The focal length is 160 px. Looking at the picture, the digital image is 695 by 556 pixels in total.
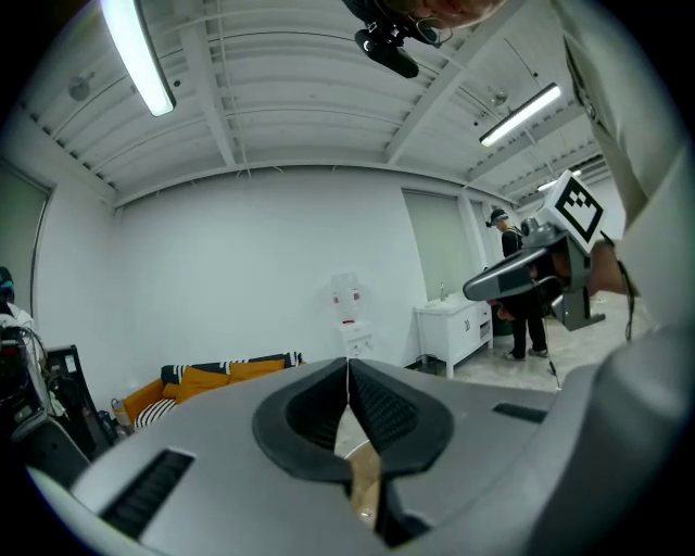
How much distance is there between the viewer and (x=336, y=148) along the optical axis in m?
1.775

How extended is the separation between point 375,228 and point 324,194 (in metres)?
0.757

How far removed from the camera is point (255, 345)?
4.860 feet

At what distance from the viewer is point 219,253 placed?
147.7 cm

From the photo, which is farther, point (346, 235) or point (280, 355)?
point (346, 235)

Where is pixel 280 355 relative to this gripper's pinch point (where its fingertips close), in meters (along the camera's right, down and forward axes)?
(-0.687, 0.736, 1.393)

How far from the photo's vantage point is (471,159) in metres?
2.096

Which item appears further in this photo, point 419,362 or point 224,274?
point 419,362

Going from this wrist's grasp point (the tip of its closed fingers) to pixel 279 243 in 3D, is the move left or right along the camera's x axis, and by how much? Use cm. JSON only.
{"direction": "left", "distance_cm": 74.0}

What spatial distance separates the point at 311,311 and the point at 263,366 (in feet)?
2.365

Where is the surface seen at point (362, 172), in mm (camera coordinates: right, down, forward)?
(201, -1488, 2066)

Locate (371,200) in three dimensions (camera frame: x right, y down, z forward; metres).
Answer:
(0.319, -1.029, 2.040)

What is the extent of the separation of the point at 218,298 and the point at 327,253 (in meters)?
1.256

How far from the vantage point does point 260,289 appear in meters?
1.564

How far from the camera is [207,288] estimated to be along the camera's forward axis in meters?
1.404

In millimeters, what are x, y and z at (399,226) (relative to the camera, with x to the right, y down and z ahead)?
(693, -697, 2108)

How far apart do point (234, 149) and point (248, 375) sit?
2345mm

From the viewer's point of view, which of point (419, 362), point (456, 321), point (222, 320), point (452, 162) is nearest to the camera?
point (222, 320)

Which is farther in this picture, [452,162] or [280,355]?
[452,162]

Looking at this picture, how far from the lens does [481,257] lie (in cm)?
262.1

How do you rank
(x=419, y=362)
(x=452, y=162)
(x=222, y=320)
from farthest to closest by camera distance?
(x=452, y=162) > (x=419, y=362) > (x=222, y=320)

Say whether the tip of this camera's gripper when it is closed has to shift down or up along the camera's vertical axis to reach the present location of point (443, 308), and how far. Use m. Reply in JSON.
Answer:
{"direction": "down", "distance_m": 0.285}

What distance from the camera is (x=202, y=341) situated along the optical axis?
1.317 metres

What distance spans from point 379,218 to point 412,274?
841 mm

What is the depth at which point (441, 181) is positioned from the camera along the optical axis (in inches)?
100.73

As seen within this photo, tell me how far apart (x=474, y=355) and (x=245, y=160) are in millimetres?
3703

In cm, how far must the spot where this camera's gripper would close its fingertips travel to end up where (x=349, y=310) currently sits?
143.7
